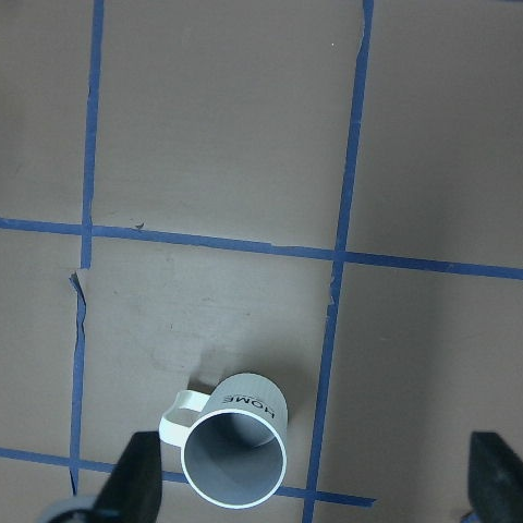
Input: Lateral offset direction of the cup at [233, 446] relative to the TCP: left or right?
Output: My answer: left.
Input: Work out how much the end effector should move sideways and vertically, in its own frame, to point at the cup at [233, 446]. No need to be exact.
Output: It's 2 inches to the left and 6 inches down in the gripper's frame.
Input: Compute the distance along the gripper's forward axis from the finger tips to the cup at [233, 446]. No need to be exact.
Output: Around 12 inches to go.
